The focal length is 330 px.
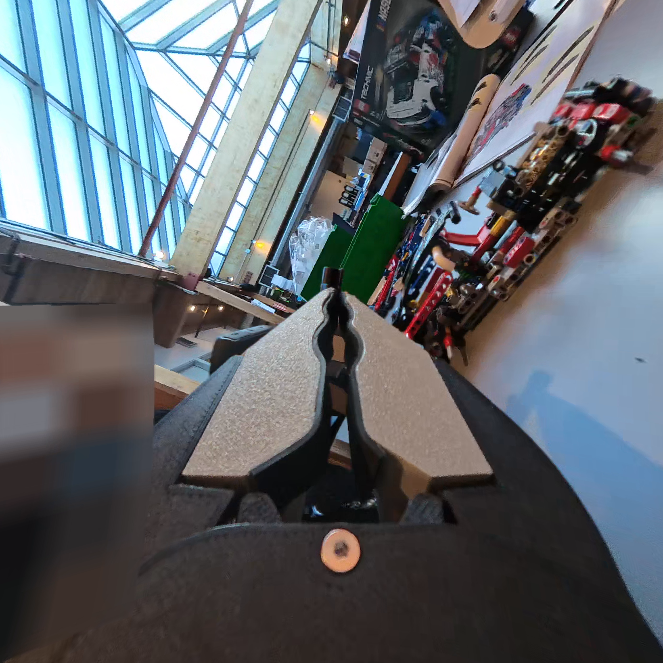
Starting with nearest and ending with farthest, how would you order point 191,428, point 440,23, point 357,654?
point 357,654 < point 191,428 < point 440,23

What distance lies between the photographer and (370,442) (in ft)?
0.23

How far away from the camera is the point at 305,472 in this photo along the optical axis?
72mm

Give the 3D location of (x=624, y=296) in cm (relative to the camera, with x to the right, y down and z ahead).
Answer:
(14.4, -1.8, 15.5)

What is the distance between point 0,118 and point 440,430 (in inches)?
214.99

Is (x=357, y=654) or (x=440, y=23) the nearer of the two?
(x=357, y=654)

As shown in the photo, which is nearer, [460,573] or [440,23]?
[460,573]

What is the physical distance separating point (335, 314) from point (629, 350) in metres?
0.13

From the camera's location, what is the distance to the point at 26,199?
3.80m

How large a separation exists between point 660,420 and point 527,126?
0.36m

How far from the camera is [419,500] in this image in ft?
0.20

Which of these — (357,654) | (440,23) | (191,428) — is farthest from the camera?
(440,23)

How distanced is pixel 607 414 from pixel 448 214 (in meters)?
0.27

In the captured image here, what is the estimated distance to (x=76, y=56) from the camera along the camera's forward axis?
14.594ft

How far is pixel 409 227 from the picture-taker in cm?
77.4

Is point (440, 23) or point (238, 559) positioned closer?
point (238, 559)

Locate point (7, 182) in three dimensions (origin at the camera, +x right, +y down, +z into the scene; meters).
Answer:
(-3.507, -1.628, 3.605)

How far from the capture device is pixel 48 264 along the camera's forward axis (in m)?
3.36

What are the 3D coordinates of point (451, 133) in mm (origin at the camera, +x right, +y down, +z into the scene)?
(298, -492, 788)

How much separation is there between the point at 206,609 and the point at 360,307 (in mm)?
94

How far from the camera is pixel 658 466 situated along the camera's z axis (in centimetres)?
11.4

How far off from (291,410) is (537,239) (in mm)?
227

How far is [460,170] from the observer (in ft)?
1.75
